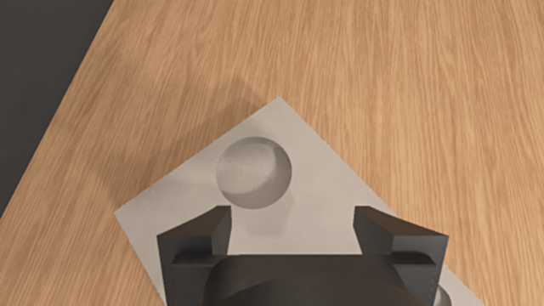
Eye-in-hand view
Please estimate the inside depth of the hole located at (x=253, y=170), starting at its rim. 0.5 in
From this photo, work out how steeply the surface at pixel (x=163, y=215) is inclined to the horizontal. 0 degrees
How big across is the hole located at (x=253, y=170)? 2.1 in
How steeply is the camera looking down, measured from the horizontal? 68 degrees
